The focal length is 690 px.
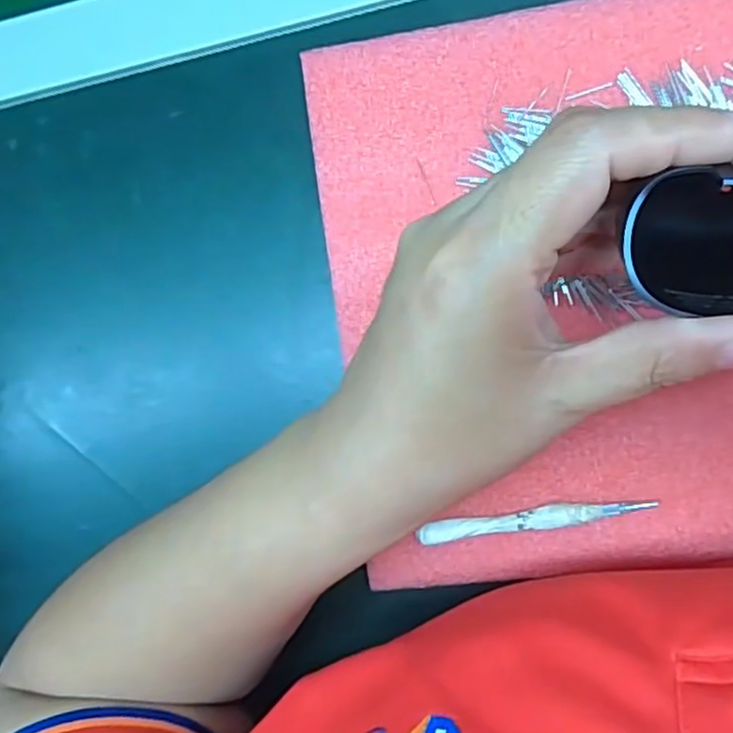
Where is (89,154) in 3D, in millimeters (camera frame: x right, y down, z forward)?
(-139, -110, 378)

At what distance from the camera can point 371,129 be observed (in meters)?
0.33

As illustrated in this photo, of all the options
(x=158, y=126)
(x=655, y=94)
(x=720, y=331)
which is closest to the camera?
(x=720, y=331)

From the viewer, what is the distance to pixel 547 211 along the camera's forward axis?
0.15m

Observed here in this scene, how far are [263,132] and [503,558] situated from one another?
239 millimetres

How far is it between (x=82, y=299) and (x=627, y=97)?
29.0cm

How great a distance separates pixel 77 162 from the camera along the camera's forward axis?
381mm

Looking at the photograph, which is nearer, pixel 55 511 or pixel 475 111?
pixel 475 111

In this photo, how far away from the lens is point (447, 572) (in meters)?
0.33

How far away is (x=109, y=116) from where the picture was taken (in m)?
0.37

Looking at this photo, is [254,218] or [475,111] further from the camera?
[254,218]

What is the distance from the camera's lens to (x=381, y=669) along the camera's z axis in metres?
0.23

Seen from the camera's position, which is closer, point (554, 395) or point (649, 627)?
point (554, 395)

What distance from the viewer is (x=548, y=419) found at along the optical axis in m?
0.18

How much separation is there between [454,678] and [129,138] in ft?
0.99

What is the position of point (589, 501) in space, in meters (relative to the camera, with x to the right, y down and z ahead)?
(0.105, 0.063, 0.308)

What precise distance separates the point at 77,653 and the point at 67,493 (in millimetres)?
132

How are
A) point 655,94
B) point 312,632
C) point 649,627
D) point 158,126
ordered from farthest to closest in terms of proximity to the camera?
point 158,126 → point 312,632 → point 655,94 → point 649,627

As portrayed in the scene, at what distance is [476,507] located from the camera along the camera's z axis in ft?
1.05

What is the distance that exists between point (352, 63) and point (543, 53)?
90 millimetres

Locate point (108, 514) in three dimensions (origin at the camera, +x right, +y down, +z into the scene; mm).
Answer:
(-132, 78, 386)

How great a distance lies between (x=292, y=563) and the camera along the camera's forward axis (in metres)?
0.21

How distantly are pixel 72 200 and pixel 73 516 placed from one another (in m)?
0.17
